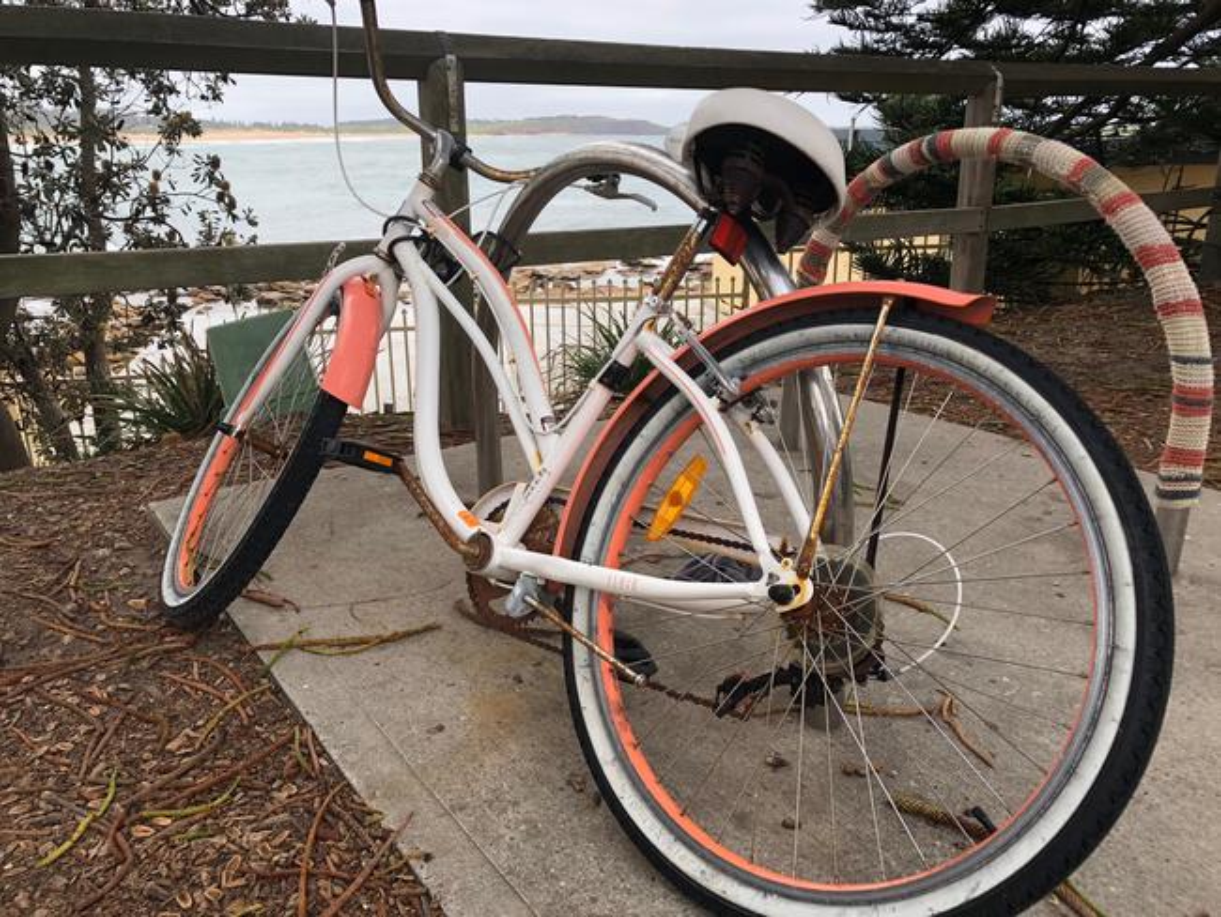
I need the length of the rusty metal part seen at (842,444). Answer in a sentence.
Answer:
I'd say 0.31 m.
How much distance separates the camera from the bicycle chain? Tell me briefly.
Answer:
Roughly 1.90 m.
